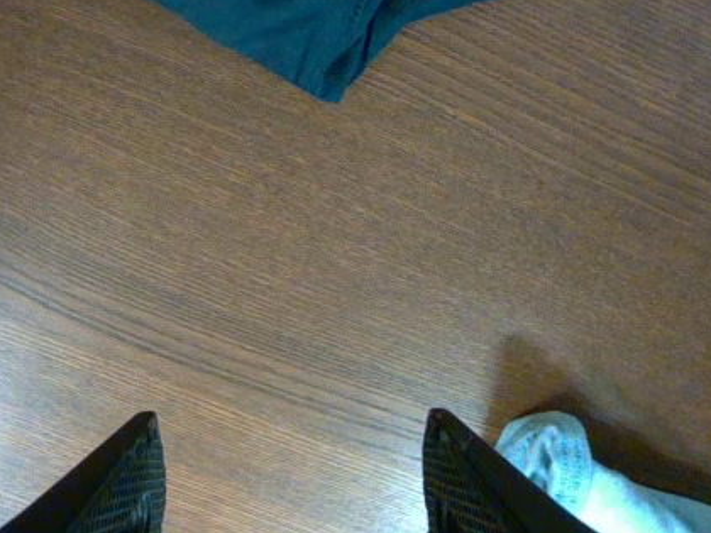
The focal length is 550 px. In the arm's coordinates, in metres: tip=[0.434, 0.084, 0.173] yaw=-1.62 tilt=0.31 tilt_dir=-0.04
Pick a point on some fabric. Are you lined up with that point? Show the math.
Fabric: at (314, 21)
Going straight down, the gripper lands at: (298, 260)
Gap right in the image ≈ 0.006 m
Gap up in the image ≈ 0.104 m
Image right, in the arm's axes = (cos(yaw), sin(yaw)) = (cos(-1.62), sin(-1.62)) = (-0.049, -0.999)
Image up, in the arm's axes = (-sin(yaw), cos(yaw)) = (0.999, -0.049)
Move = gap right × image right + gap up × image up = 0.006 × (-0.049, -0.999) + 0.104 × (0.999, -0.049) = (0.104, -0.011) m
New position = tip + move = (0.434, 0.084) + (0.104, -0.011) = (0.538, 0.073) m
Distance to move = √(0.104² + (-0.011)²) = 0.105 m
Lined up (within 0.02 m)? 0.105 ≥ 0.02, so no
